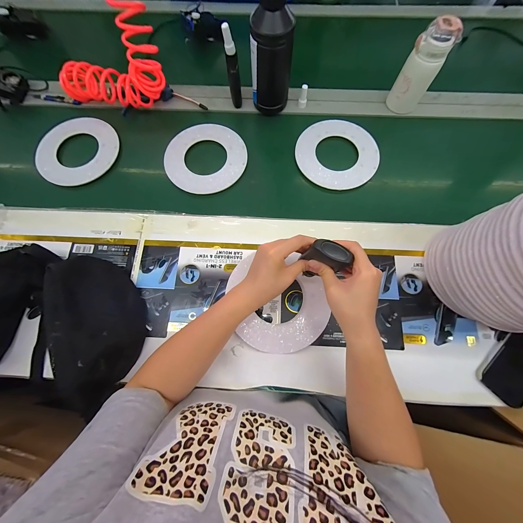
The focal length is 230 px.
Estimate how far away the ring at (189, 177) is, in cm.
54.5
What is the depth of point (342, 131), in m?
0.549
